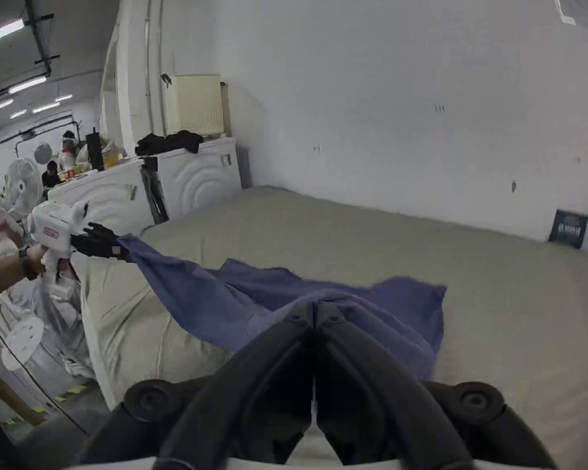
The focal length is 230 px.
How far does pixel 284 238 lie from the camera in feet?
2.80

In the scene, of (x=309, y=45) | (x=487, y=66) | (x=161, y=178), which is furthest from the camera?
(x=161, y=178)

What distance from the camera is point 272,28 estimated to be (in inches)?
40.25

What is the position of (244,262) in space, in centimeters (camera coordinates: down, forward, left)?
(8.8, 72.9, 15.6)

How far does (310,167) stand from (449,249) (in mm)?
868

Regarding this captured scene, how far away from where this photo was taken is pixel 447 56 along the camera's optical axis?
1.890ft

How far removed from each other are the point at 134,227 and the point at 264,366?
134.9cm

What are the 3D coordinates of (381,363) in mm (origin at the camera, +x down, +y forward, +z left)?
(41, 64, -26)

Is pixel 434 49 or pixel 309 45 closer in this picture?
pixel 434 49

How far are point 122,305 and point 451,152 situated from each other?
1280mm

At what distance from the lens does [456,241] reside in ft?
2.22

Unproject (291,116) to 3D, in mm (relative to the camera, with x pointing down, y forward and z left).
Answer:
(-670, 1214, 24)

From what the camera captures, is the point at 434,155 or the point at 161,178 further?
the point at 161,178

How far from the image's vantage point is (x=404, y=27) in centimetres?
62.2

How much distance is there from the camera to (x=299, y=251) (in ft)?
2.51

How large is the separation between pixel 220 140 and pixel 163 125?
0.90 m

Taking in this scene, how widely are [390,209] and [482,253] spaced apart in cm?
51.3

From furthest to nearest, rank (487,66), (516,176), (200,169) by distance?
(200,169), (516,176), (487,66)

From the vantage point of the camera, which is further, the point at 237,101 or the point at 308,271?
the point at 237,101

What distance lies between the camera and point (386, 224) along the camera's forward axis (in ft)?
2.84

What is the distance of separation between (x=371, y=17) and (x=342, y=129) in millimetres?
576

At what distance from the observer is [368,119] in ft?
3.05

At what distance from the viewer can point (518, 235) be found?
66.2 centimetres
